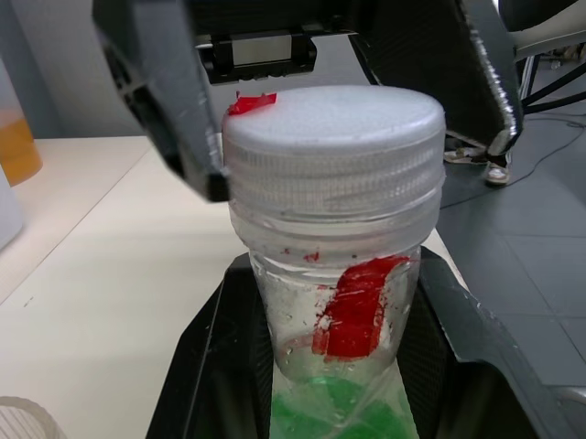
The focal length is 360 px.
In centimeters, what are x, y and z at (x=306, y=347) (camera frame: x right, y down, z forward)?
(0.3, 2.4, 6.6)

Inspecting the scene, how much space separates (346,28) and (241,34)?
32mm

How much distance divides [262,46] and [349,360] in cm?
9.0

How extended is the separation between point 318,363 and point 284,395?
0.048 ft

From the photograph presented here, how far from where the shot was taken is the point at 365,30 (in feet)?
0.35

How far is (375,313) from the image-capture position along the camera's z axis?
61 mm

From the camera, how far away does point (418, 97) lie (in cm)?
6.1

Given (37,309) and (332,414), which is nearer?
(332,414)

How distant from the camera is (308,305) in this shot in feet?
0.20

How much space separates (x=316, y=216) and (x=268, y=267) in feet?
0.05

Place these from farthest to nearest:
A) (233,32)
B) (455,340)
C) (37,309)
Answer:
(37,309) > (233,32) > (455,340)

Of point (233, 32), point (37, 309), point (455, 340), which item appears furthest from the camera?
point (37, 309)

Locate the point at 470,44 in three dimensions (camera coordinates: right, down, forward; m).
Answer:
(0.032, -0.031, 0.065)

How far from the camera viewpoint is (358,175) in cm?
5.1

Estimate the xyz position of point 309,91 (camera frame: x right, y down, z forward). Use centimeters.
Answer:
(0.3, -2.3, 6.8)

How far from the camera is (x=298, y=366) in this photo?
7.0 centimetres

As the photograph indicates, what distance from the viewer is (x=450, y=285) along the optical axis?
0.06 meters

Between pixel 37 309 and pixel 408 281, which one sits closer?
pixel 408 281

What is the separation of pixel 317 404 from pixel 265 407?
1.6cm

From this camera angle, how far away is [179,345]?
0.200 feet

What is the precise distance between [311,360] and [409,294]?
22 millimetres

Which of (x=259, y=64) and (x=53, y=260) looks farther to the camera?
(x=53, y=260)

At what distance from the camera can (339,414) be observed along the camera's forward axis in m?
0.07
